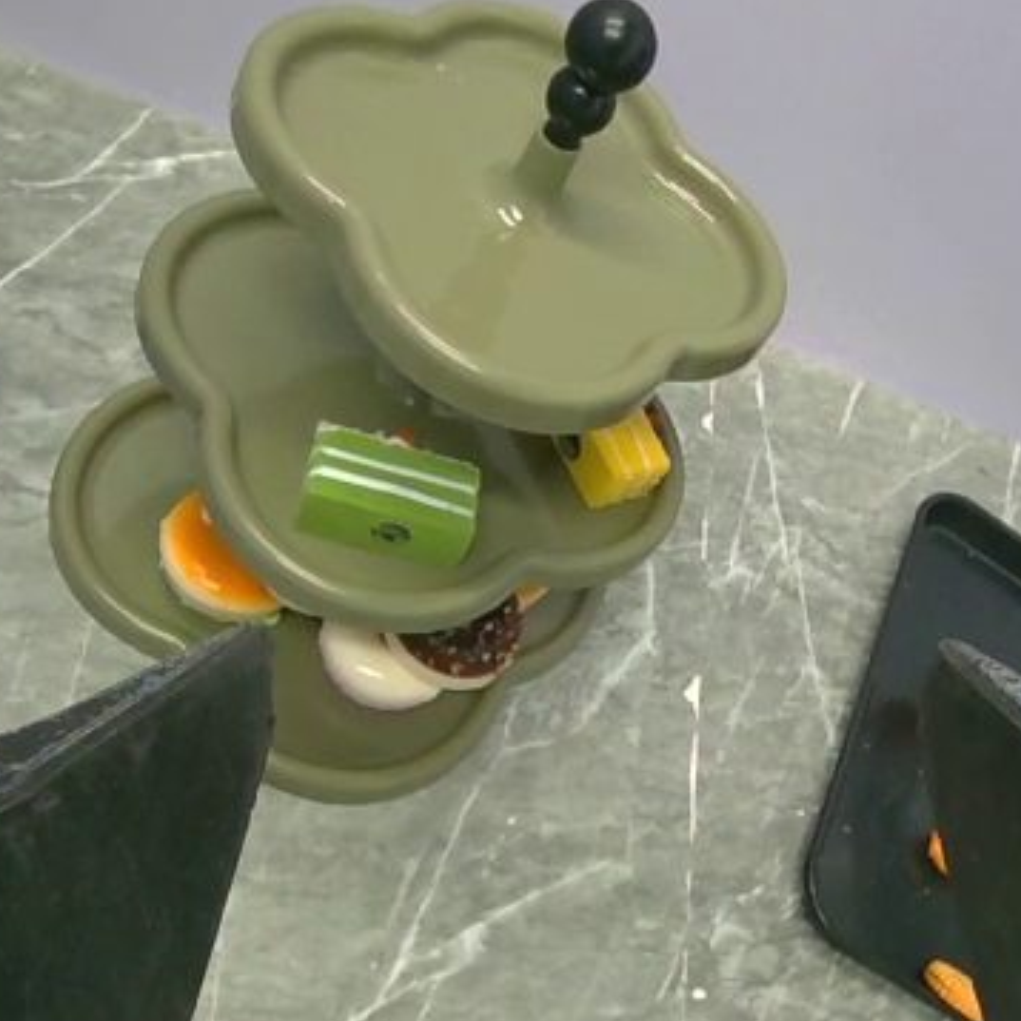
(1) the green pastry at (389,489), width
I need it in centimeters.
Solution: approximately 4.2 cm
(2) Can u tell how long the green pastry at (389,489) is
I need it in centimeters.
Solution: approximately 6.5 cm
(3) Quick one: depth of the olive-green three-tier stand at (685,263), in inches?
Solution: approximately 16.7 in
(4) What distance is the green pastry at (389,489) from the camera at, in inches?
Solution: approximately 16.4 in
